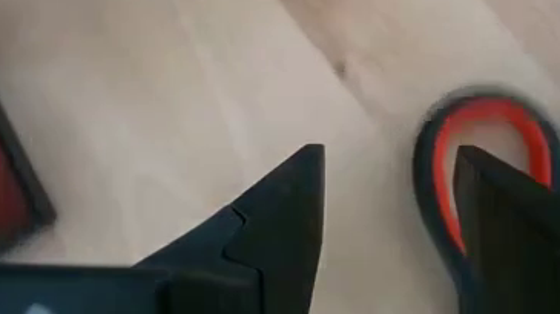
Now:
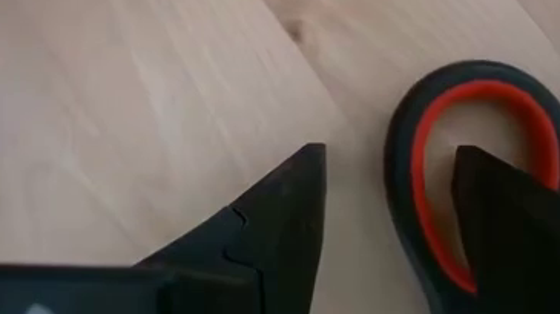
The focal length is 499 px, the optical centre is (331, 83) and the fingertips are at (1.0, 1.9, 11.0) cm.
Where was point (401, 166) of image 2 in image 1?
[426, 175]
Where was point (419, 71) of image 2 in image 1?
[438, 96]
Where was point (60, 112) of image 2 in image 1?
[160, 137]
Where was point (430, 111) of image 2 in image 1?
[447, 126]
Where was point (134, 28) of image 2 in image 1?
[214, 69]
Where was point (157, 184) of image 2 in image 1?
[233, 189]
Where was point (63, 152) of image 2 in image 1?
[162, 167]
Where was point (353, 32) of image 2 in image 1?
[386, 68]
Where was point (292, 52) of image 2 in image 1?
[338, 86]
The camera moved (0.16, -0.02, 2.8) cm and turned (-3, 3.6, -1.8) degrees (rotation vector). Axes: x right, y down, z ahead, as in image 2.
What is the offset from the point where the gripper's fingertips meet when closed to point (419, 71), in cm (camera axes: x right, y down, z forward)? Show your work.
In image 1: (438, 96)
Lens distortion: small
With the camera's turn undone = (438, 96) rotated by (3, -3.6, 1.8) degrees = (406, 73)
Disparity in x = 406 - 419 = -13 px
Pixels from centre = 406 - 331 = 75 px
Depth = (focal length × move right - pixels from centre × move ahead) / disparity = (499 × 0.16 - 75 × 2.8) / (-13) = (79.84 - 210) / (-13) = -130.16 / (-13) = 10.0 cm
Right of the camera = (x - centre x) × depth / focal length = (419 - 331) × 10.0 / 499 = 1.8 cm
Down from the camera = (y - centre y) × depth / focal length = (71 - 83) × 10.0 / 499 = -0.2 cm
From the fingertips = (right, down, depth) - fingertips = (1.8, -0.2, 10.0) - (1.0, 1.9, 11.0) = (0.8, -2.1, -1.0) cm
Would the fingertips close on that exact spot? no
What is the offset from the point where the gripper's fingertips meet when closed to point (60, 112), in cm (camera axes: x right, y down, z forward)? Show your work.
In image 1: (160, 137)
Lens distortion: small
With the camera's turn undone = (160, 137) rotated by (3, -3.6, 1.8) degrees = (124, 106)
Disparity in x = 124 - 60 = 64 px
Pixels from centre = 124 - 331 = -207 px
Depth = (focal length × move right - pixels from centre × move ahead) / disparity = (499 × 0.16 - (-207) × 2.8) / 64 = (79.84 - (-579.6)) / 64 = 659.44 / 64 = 10.3 cm
Right of the camera = (x - centre x) × depth / focal length = (60 - 331) × 10.3 / 499 = -5.6 cm
Down from the camera = (y - centre y) × depth / focal length = (112 - 83) × 10.3 / 499 = 0.6 cm
From the fingertips = (right, down, depth) - fingertips = (-5.6, 0.6, 10.3) - (1.0, 1.9, 11.0) = (-6.6, -1.3, -0.7) cm
Would the fingertips close on that exact spot? no
